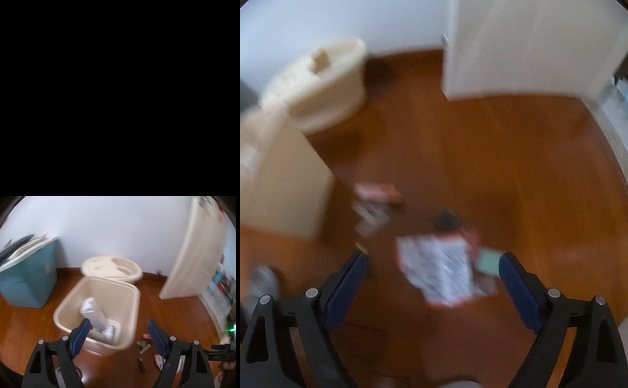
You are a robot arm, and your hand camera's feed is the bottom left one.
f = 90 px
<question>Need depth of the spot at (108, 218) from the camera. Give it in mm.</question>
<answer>460 millimeters</answer>
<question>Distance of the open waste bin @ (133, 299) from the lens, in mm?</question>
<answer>308 millimeters</answer>
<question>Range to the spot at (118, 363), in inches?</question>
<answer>13.3 inches</answer>
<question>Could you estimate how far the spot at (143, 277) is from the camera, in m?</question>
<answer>0.863 meters</answer>
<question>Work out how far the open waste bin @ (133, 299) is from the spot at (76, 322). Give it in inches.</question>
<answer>9.0 inches</answer>
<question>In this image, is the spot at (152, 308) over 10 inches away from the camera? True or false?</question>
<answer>true</answer>
